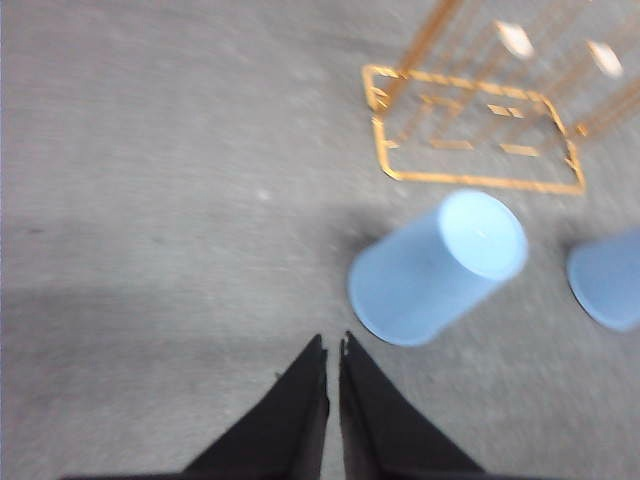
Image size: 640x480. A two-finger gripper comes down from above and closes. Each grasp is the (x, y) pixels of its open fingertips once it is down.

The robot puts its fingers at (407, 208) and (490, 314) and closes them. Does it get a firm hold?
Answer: Yes

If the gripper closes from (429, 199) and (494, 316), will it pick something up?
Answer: Yes

